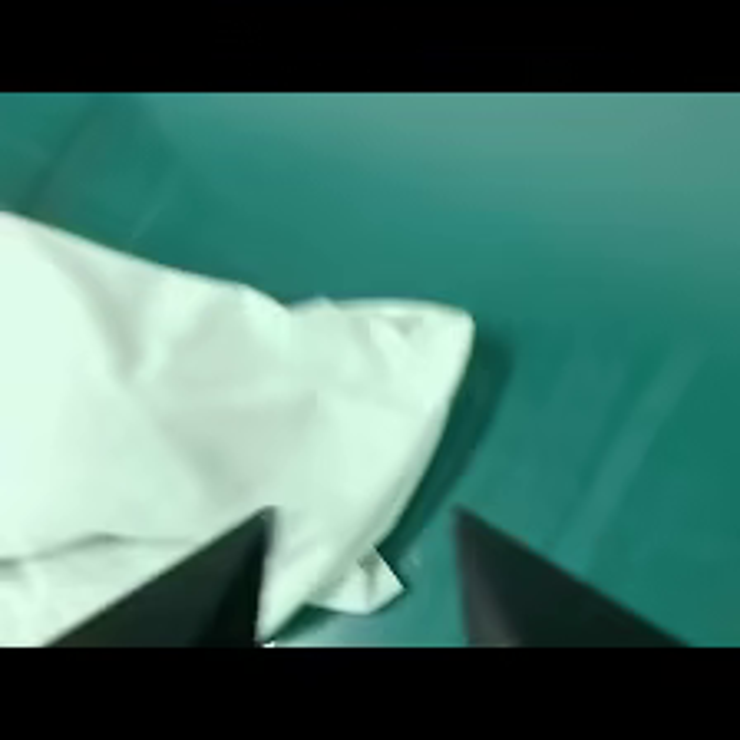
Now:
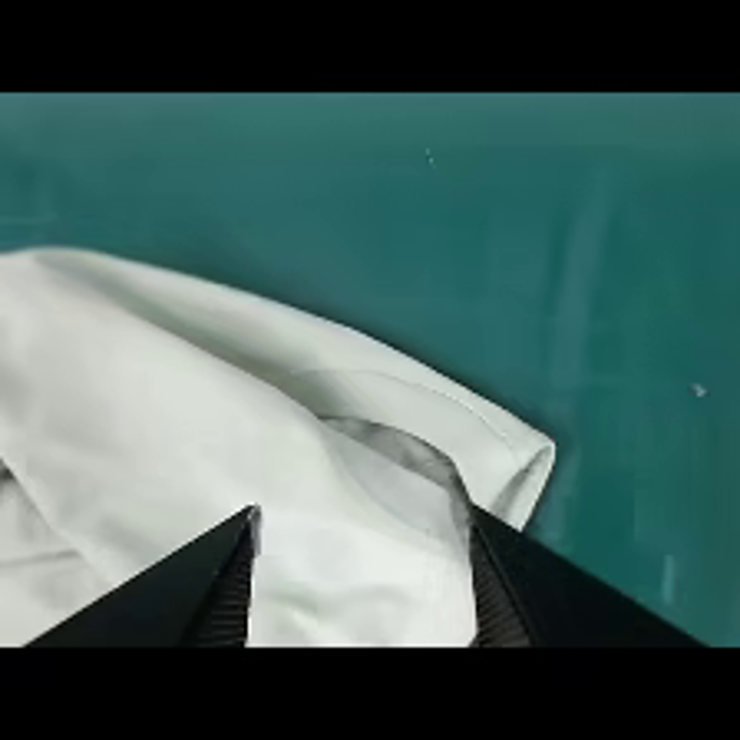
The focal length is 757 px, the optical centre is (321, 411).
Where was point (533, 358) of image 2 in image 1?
out of view
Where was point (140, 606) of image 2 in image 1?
on the gripper
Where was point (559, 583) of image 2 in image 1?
on the gripper
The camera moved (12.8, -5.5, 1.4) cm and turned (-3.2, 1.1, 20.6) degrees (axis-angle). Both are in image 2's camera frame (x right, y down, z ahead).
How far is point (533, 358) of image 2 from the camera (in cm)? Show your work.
Match in image 1: out of view, so can't triangulate
Estimated depth ≈ 34.3 cm
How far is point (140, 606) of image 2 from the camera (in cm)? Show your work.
Match in image 1: it moves with the camera, so can't triangulate
Estimated depth ≈ 11.6 cm
